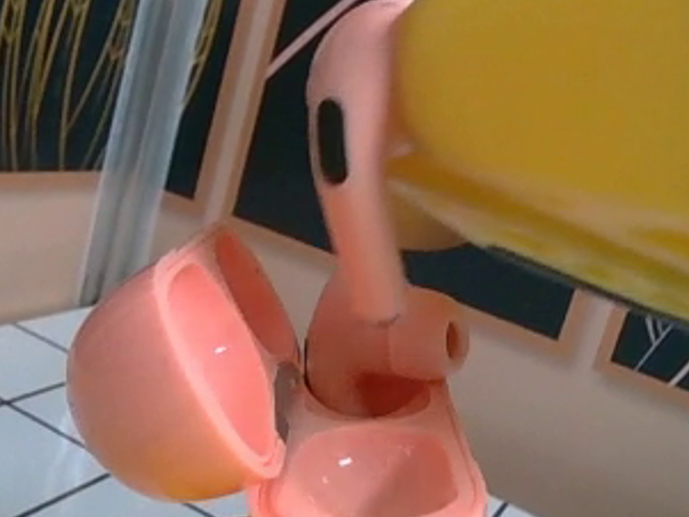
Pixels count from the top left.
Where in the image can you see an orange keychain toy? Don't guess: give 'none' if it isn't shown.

none

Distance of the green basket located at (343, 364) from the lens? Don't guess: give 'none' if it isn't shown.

none

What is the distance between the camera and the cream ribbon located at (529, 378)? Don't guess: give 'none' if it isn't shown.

none

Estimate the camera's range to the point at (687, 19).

It's 7.0cm away.

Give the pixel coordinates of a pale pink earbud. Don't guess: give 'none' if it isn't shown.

(355, 168)

